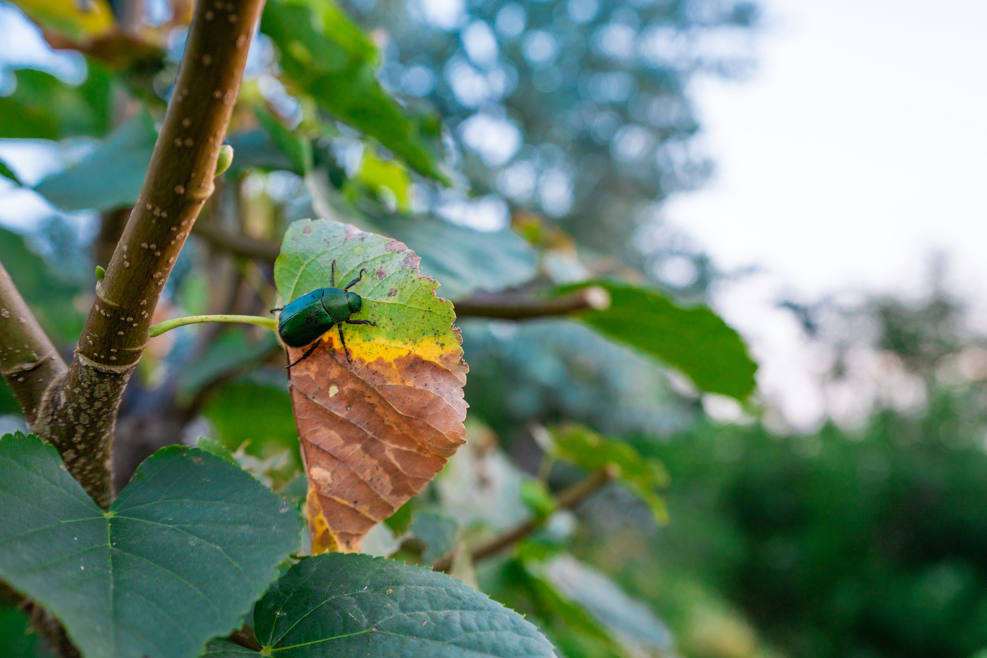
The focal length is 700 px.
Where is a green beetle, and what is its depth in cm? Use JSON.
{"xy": [320, 315], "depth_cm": 15.2}
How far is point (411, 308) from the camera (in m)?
0.153
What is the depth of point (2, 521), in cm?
12.3
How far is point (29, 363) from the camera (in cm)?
13.9
